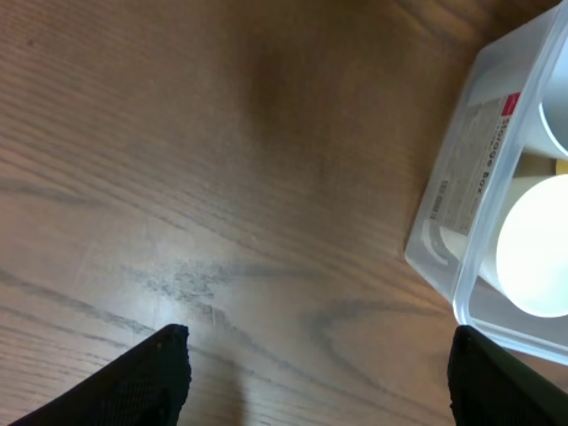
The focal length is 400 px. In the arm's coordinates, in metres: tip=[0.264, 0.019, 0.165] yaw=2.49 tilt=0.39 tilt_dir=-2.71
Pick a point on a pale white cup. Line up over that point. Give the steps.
Pale white cup: pixel (548, 267)
Going straight down, the gripper lands at: (261, 227)
Gap right in the image ≈ 0.148 m
Gap up in the image ≈ -0.011 m
Image right, in the arm's axes = (cos(yaw), sin(yaw)) = (cos(2.49), sin(2.49)) = (-0.795, 0.606)
Image up, in the arm's axes = (-sin(yaw), cos(yaw)) = (-0.606, -0.795)
Move = gap right × image right + gap up × image up = 0.148 × (-0.795, 0.606) + (-0.011) × (-0.606, -0.795) = (-0.111, 0.098) m
Target = tip + move = (0.264, 0.019) + (-0.111, 0.098) = (0.153, 0.117) m
Distance to move = √((-0.111)² + 0.098²) = 0.148 m
Already lined up (within 0.02 m)? 0.148 ≥ 0.02, so no
